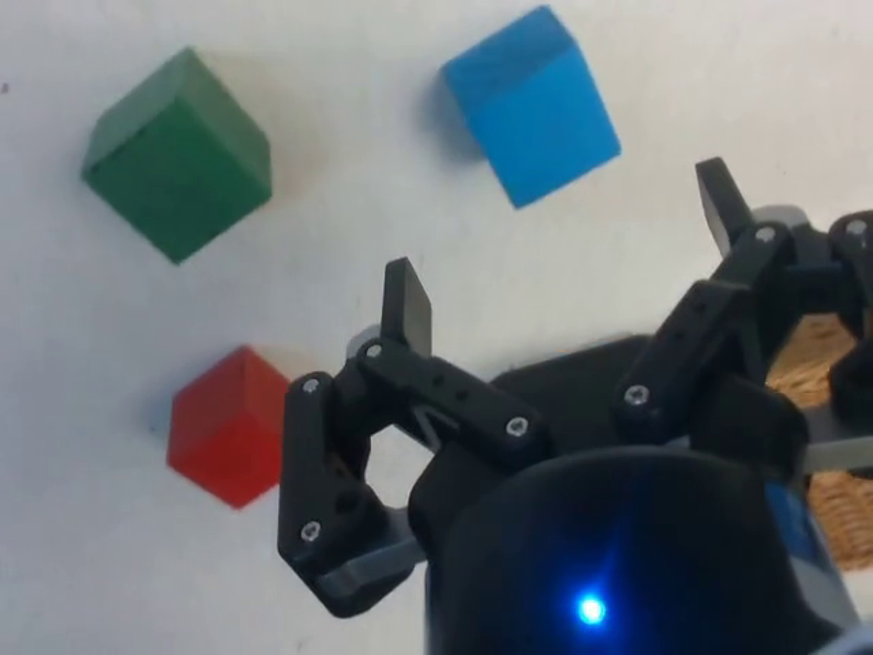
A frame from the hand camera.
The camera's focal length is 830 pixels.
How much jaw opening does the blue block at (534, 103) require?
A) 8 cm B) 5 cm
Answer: B
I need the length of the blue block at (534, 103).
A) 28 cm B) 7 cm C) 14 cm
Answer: B
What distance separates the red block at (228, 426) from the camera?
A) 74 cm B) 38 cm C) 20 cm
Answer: B
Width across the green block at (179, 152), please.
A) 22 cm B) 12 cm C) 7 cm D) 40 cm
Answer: C
